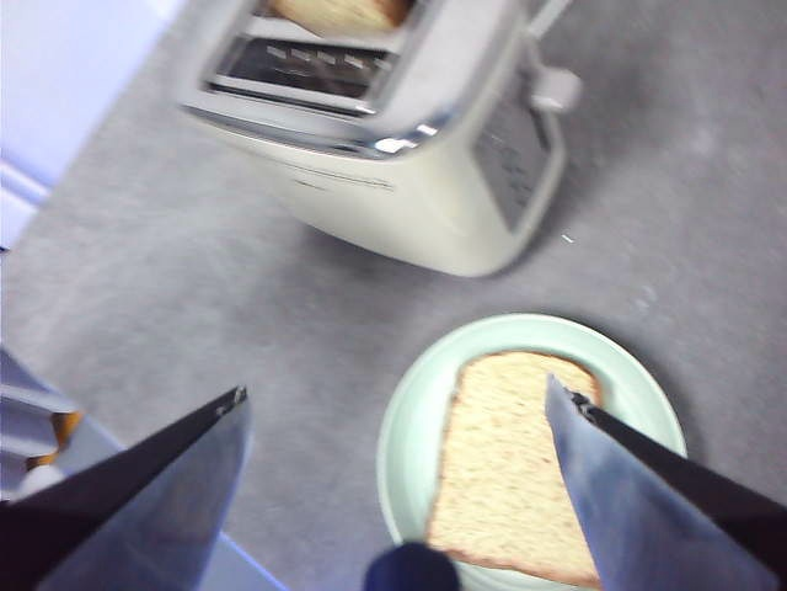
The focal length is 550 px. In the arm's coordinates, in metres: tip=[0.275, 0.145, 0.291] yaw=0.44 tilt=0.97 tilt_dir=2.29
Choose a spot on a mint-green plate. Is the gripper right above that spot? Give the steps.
Mint-green plate: at (411, 436)
Going straight down, the gripper lands at: (549, 541)
Offset right in the image ≈ -0.096 m
Offset up in the image ≈ 0.078 m
Image right, in the arm's axes = (cos(yaw), sin(yaw)) = (cos(0.44), sin(0.44)) = (0.905, 0.426)
Image up, in the arm's axes = (-sin(yaw), cos(yaw)) = (-0.426, 0.905)
Move = offset right × image right + offset up × image up = -0.096 × (0.905, 0.426) + 0.078 × (-0.426, 0.905) = (-0.120, 0.030) m
Target = tip + move = (0.275, 0.145) + (-0.120, 0.030) = (0.155, 0.175) m
Distance to move = √((-0.120)² + 0.030²) = 0.124 m
Lined up (within 0.02 m)? 0.124 ≥ 0.02, so no
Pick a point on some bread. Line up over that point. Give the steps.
Bread: at (504, 514)
Going straight down, the gripper lands at: (549, 541)
Offset right in the image ≈ -0.026 m
Offset up in the image ≈ 0.018 m
Image right, in the arm's axes = (cos(yaw), sin(yaw)) = (cos(0.44), sin(0.44)) = (0.905, 0.426)
Image up, in the arm's axes = (-sin(yaw), cos(yaw)) = (-0.426, 0.905)
Move = offset right × image right + offset up × image up = -0.026 × (0.905, 0.426) + 0.018 × (-0.426, 0.905) = (-0.031, 0.005) m
Target = tip + move = (0.275, 0.145) + (-0.031, 0.005) = (0.244, 0.150) m
Distance to move = √((-0.031)² + 0.005²) = 0.031 m
Lined up already (within 0.02 m)? 0.031 ≥ 0.02, so no
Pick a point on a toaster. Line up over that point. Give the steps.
Toaster: at (411, 140)
Going straight down, the gripper lands at: (549, 541)
Offset right in the image ≈ -0.030 m
Offset up in the image ≈ 0.189 m
Image right, in the arm's axes = (cos(yaw), sin(yaw)) = (cos(0.44), sin(0.44)) = (0.905, 0.426)
Image up, in the arm's axes = (-sin(yaw), cos(yaw)) = (-0.426, 0.905)
Move = offset right × image right + offset up × image up = -0.030 × (0.905, 0.426) + 0.189 × (-0.426, 0.905) = (-0.108, 0.158) m
Target = tip + move = (0.275, 0.145) + (-0.108, 0.158) = (0.167, 0.303) m
Distance to move = √((-0.108)² + 0.158²) = 0.191 m
Lined up already (within 0.02 m)? 0.191 ≥ 0.02, so no
